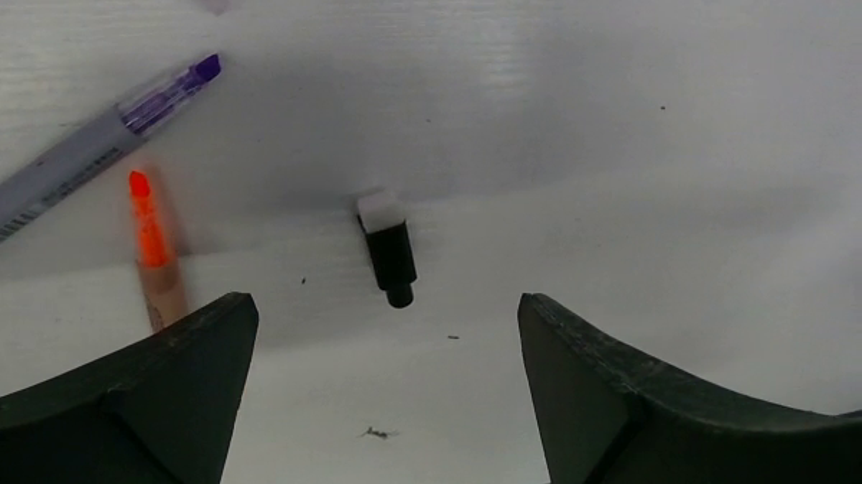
Q1. If the uncapped orange pen located at 153,236 tows the short black pen cap located at 385,252 behind it, which way is the pair heading in the image, right or left?
A1. Left.

Q2. If this picture were projected onto a screen, which side would the uncapped orange pen located at 153,236 be on for the audience in front: right or left?
A2. Left.

